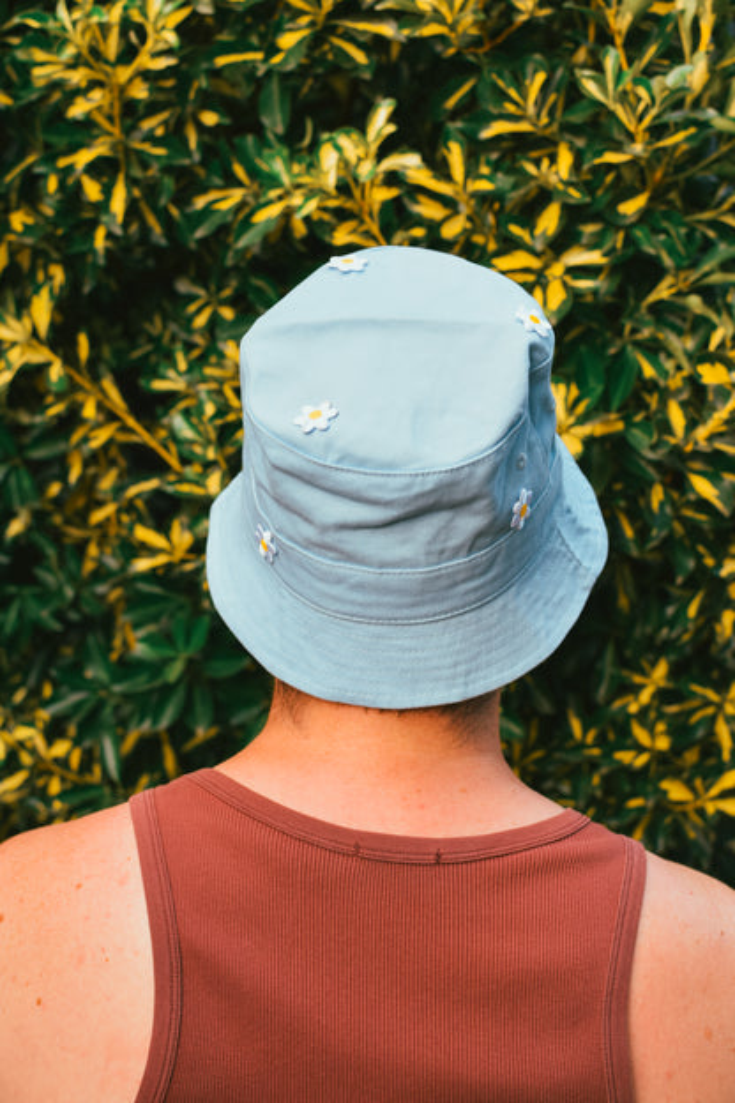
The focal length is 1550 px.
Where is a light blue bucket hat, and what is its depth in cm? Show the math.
Position in the image: (401, 486)
Edges: (401, 250), (401, 706)
Size in the image = 706 - 250 = 456 px
Actual size ≈ 28.0 cm
Distance = focal length × actual size / size in the image = 1550 × 28.0 / 456 = 95.2 cm
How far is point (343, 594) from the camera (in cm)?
94.4
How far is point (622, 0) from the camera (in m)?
1.29
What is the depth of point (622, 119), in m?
1.27
